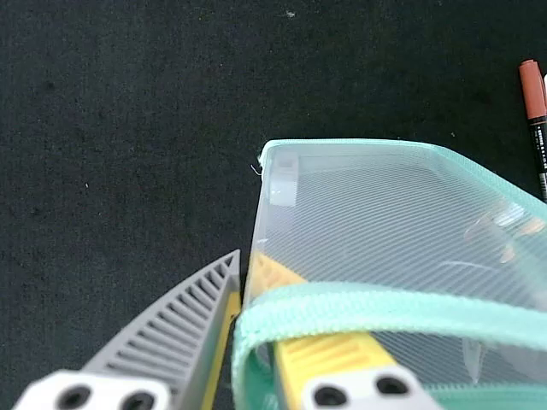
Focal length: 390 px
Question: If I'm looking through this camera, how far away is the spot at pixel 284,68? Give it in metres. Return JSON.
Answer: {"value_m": 0.277}

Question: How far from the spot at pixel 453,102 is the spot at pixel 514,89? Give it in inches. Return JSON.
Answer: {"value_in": 1.8}

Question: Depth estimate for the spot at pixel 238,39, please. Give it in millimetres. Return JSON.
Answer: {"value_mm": 276}

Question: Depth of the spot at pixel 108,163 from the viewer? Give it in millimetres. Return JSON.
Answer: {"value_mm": 276}

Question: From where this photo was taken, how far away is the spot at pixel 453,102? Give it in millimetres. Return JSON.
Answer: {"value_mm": 280}

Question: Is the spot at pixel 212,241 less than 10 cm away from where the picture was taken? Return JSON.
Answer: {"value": false}

